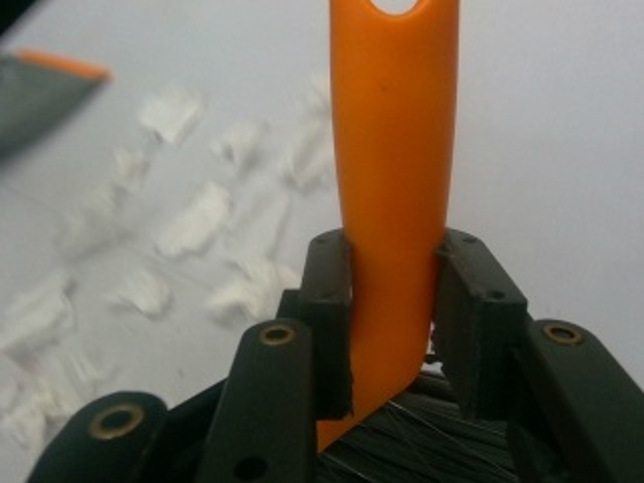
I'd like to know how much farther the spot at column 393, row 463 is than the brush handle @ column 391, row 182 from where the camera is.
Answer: 9.4 cm.
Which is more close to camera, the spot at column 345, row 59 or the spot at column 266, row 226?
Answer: The spot at column 345, row 59.
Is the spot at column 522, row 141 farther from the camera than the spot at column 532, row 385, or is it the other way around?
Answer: The spot at column 522, row 141.
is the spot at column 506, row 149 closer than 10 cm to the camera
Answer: No.
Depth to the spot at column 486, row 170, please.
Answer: 23.2 cm.
